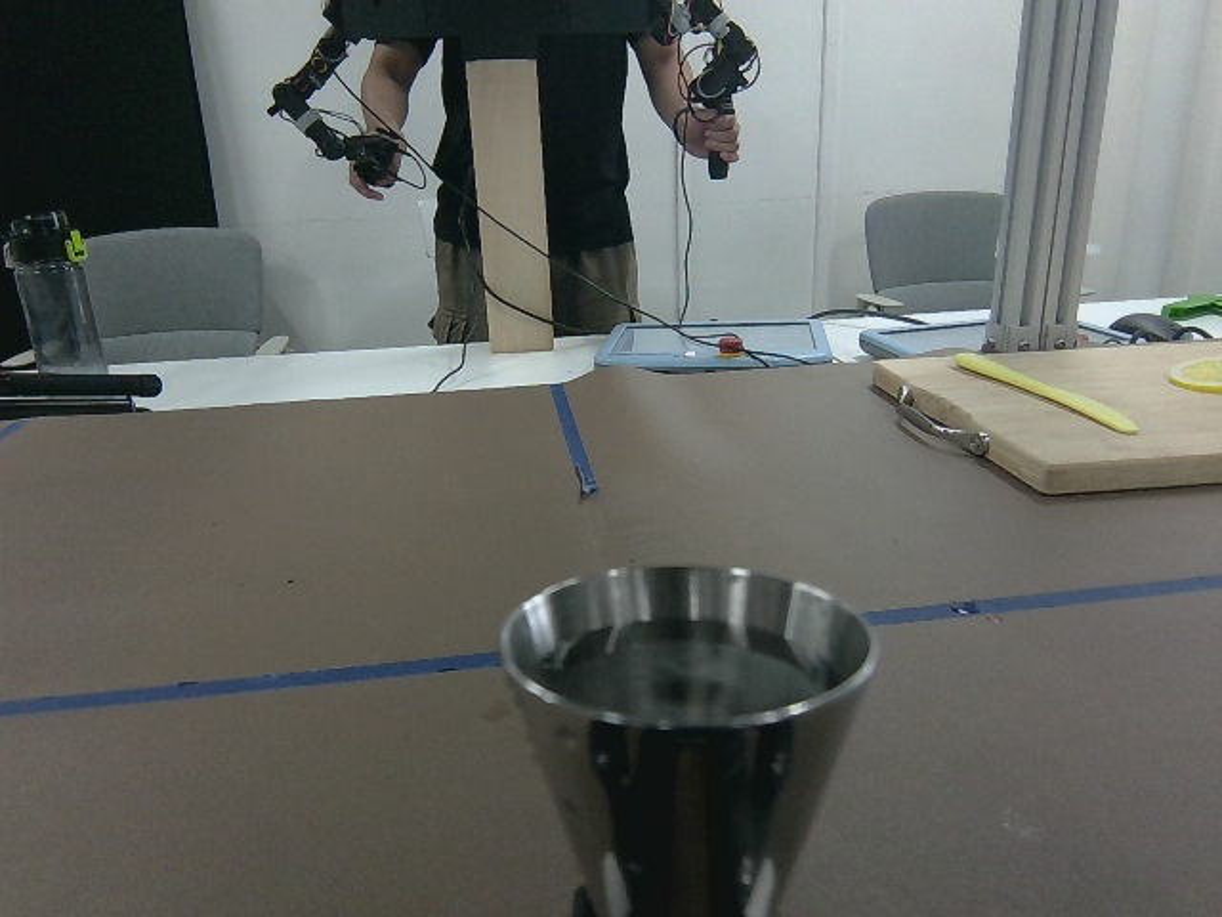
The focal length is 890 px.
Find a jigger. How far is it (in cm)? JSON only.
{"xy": [690, 696], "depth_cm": 20.4}
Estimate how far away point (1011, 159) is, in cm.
69.5
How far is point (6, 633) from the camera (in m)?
0.369
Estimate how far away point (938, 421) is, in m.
0.579
